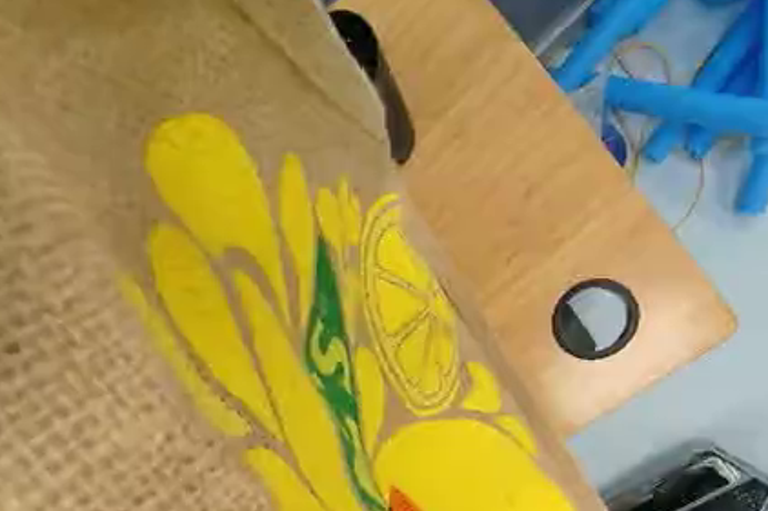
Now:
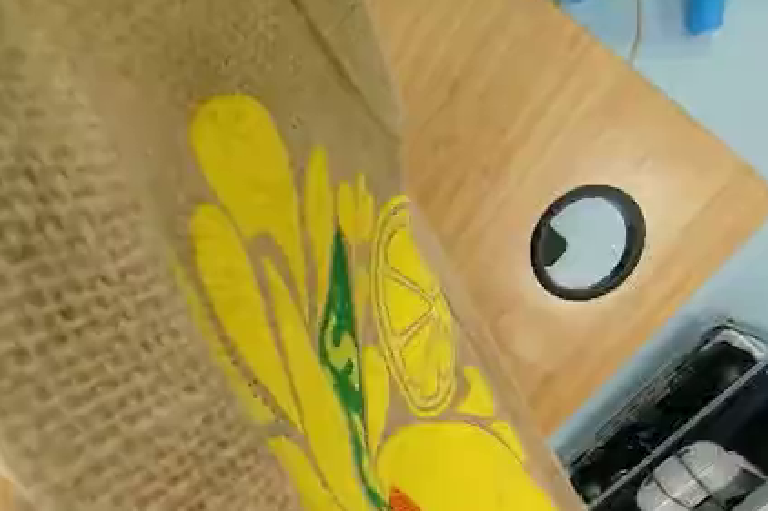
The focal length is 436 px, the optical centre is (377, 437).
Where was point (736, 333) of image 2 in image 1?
[719, 460]
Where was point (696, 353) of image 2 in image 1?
[682, 471]
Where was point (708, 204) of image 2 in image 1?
[686, 316]
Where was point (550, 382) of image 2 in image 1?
[543, 416]
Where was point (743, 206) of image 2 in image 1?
[710, 324]
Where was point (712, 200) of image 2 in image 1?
[689, 314]
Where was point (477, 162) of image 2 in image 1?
[532, 243]
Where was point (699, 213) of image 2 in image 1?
[678, 321]
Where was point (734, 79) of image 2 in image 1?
[765, 256]
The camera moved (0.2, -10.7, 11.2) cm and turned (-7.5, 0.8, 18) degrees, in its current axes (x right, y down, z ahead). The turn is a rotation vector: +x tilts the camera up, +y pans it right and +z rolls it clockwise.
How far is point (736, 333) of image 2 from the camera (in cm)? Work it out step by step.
Same point in image 1: (719, 460)
Lens distortion: small
With the camera's turn undone = (719, 460) rotated by (7.5, -0.8, -18) degrees = (697, 297)
Disparity in x = 697 - 736 = -39 px
Pixels from centre = 697 - 377 = 320 px
Depth = (focal length · move right - pixels from centre · move ahead) / disparity = (436 · 0.2 - 320 · 11.2) / (-39) = (87.2 - 3584) / (-39) = -3496.8 / (-39) = 89.7 cm
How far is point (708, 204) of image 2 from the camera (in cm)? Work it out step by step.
Same point in image 1: (686, 316)
Lens distortion: small
With the camera's turn undone = (686, 316) rotated by (7.5, -0.8, -18) degrees = (631, 159)
Disparity in x = 631 - 708 = -77 px
Pixels from centre = 631 - 377 = 254 px
Depth = (focal length · move right - pixels from centre · move ahead) / disparity = (436 · 0.2 - 254 · 11.2) / (-77) = (87.2 - 2844.8) / (-77) = -2757.6 / (-77) = 35.8 cm
